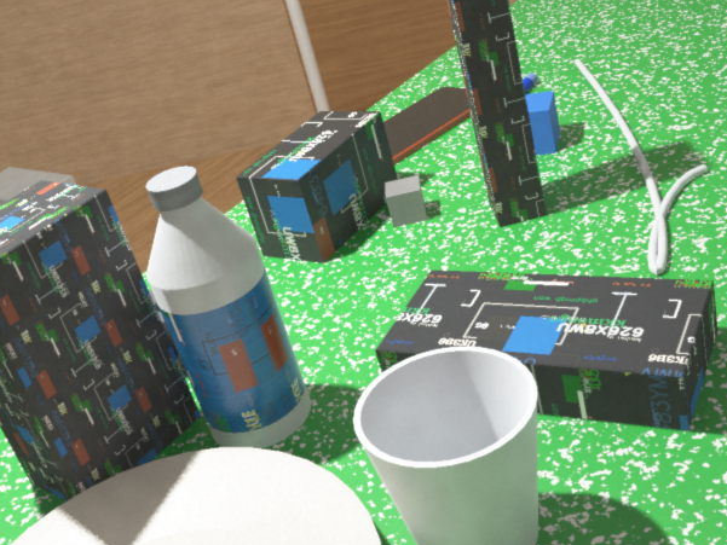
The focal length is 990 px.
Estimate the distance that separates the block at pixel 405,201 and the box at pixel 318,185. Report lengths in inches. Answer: 3.0 inches
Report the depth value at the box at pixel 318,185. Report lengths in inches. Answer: 31.0 inches
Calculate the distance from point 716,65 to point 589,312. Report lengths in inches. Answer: 18.2 inches
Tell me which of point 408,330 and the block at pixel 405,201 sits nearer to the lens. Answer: point 408,330
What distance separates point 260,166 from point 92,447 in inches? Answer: 11.8 inches
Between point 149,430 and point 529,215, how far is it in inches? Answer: 13.4 inches
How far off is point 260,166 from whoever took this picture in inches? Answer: 31.8 inches
